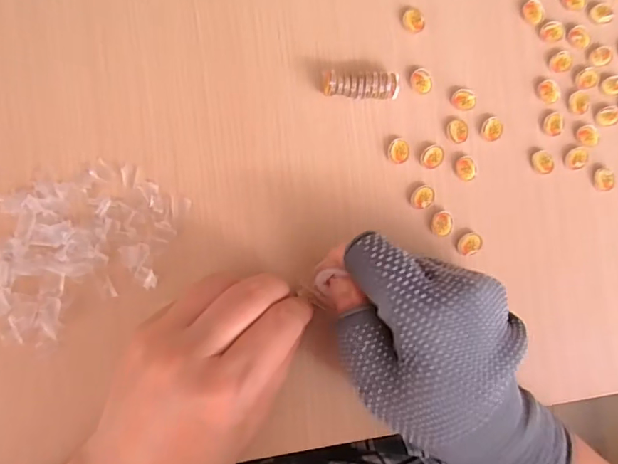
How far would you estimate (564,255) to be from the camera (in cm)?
28.3

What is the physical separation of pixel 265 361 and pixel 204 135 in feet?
0.422

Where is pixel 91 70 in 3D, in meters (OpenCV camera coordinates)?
(-0.116, -0.086, 0.251)

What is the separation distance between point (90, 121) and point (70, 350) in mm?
121

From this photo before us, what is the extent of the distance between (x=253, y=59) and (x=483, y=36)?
13.7 centimetres

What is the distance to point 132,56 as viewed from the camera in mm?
253

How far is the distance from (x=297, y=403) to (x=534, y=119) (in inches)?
8.52

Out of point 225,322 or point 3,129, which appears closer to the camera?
point 225,322

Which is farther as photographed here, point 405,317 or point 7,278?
point 7,278

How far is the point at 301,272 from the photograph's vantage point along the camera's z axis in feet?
0.848

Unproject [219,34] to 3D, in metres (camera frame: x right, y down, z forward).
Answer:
(-0.049, -0.109, 0.258)

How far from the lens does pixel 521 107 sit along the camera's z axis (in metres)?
0.280

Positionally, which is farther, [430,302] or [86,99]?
[86,99]

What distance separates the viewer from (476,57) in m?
0.279

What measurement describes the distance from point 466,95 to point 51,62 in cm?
22.9

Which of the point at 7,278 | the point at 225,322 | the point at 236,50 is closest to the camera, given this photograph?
the point at 225,322

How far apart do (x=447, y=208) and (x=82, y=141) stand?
0.675 ft

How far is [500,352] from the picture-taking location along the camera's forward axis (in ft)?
0.706

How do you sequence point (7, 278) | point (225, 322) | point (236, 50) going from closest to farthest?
1. point (225, 322)
2. point (7, 278)
3. point (236, 50)

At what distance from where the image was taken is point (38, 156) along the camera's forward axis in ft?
0.800

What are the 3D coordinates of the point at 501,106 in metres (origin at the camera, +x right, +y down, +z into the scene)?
(0.115, -0.075, 0.280)

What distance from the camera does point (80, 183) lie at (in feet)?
0.806

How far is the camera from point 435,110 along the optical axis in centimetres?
27.5
